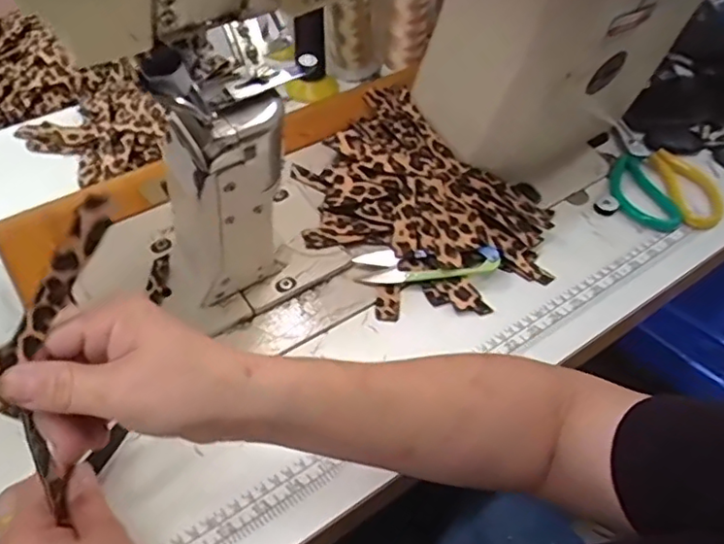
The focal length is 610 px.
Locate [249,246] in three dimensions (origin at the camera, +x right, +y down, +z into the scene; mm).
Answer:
(-85, -19, 464)

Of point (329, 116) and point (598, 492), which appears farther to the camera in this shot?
point (329, 116)

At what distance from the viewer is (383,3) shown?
666 millimetres

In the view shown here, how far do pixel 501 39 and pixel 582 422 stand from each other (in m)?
0.35

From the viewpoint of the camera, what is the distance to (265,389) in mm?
296

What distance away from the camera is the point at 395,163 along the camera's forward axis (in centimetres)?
54.6

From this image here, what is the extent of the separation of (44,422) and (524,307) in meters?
0.37

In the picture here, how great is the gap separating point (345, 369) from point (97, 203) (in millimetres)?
154

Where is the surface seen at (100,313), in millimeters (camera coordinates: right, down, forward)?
(-120, 19, 280)

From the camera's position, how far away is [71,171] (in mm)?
603

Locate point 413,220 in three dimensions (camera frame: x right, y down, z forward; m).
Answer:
(0.045, -0.045, 0.527)

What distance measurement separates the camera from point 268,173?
1.335ft

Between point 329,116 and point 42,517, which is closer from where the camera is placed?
point 42,517

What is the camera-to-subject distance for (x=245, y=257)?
0.47m

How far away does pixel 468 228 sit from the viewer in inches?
20.44

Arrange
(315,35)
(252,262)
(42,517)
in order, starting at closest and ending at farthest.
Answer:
(42,517) < (252,262) < (315,35)

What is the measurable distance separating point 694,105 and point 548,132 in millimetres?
183

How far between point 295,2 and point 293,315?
0.893 ft

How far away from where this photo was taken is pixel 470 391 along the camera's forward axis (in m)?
0.35

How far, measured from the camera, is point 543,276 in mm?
532

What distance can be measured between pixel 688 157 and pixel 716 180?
35 mm

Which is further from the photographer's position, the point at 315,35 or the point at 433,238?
the point at 315,35

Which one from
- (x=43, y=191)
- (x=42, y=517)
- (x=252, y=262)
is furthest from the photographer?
(x=43, y=191)
